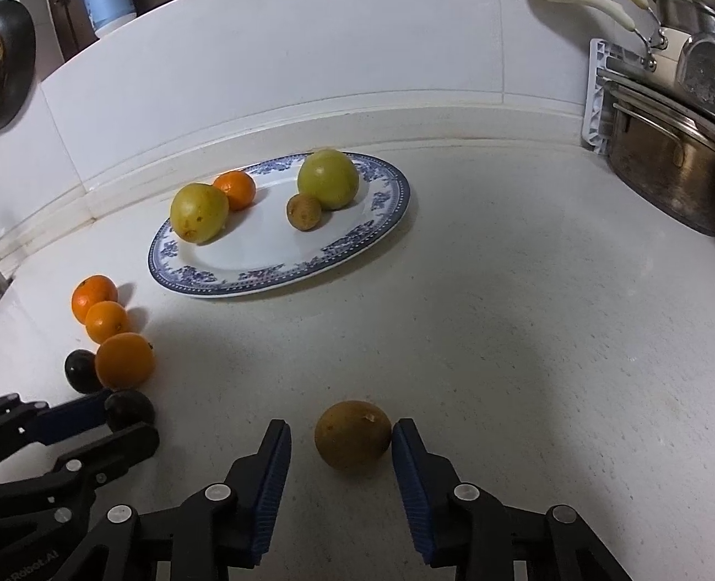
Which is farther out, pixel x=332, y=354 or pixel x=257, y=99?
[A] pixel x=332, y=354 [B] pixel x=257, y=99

B

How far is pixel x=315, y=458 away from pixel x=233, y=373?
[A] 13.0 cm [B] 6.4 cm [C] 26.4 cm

B

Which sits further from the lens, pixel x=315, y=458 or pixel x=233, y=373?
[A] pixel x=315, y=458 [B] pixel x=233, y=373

B

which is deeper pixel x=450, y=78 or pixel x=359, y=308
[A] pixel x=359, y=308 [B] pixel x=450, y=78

B

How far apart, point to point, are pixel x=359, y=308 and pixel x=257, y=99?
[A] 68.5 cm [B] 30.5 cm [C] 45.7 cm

B

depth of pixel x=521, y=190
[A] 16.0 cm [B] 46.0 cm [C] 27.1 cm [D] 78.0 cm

C

